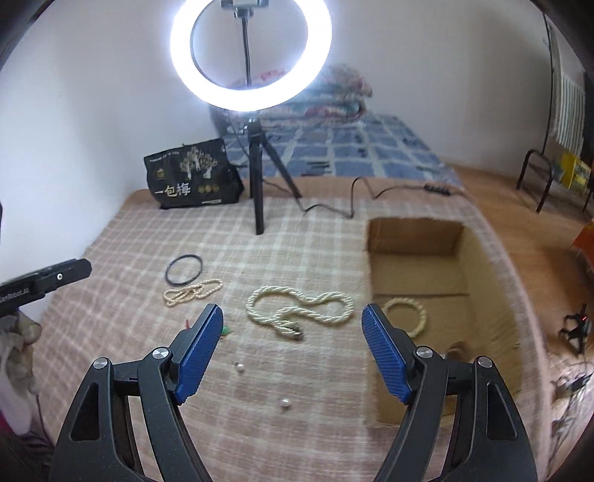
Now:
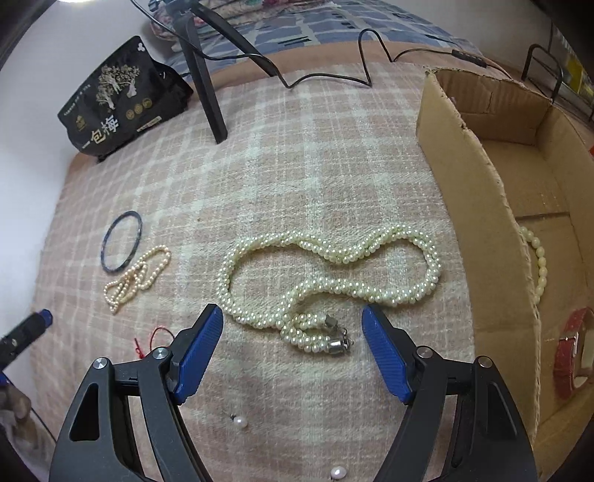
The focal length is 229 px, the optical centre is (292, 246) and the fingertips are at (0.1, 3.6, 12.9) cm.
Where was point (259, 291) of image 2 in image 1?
[267, 309]
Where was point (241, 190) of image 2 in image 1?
[267, 264]
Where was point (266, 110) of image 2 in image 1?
[288, 223]
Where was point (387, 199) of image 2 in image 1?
[336, 281]
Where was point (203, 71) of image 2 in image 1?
[259, 184]
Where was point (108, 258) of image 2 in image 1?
[172, 276]
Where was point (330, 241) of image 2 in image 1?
[304, 294]
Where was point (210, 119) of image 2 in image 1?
[256, 218]
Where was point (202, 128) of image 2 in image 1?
[249, 221]
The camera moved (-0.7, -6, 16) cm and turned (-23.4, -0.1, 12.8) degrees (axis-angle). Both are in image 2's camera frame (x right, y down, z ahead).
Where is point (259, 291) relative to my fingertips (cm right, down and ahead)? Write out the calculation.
Same point in image 1: (267, 309)
Lens distortion: small
With the camera's turn undone = (267, 309) rotated by (23.4, 0.1, -12.8) degrees = (272, 218)
Shift in y = 218 - 291 = -73 px
Pixels from centre = 218 - 246 = -28 px
Depth = (focal length * move down - pixels from centre * move ahead) / shift = (229 * (-6) - (-28) * 16) / (-73) = (-1374 - (-448)) / (-73) = -926 / (-73) = 12.7 cm
Right of the camera = (x - centre x) * depth / focal length = (259 - 292) * 12.7 / 229 = -1.8 cm
Down from the camera = (y - centre y) * depth / focal length = (291 - 246) * 12.7 / 229 = 2.5 cm
Offset = (right, down, depth) - fingertips = (-1.8, 2.5, 12.7) - (0.1, 3.6, 12.9) = (-1.9, -1.1, -0.2) cm
Between the fingers? maybe
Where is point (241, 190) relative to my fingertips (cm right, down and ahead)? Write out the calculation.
Same point in image 1: (267, 264)
Lens distortion: too large to triangulate
Depth ≈ 16.7 cm
Right of the camera ≈ -3.9 cm
Down from the camera ≈ -4.2 cm
Offset = (right, down, depth) - fingertips = (-3.9, -4.2, 16.7) - (0.1, 3.6, 12.9) = (-4.0, -7.8, 3.8) cm
Between the fingers? no
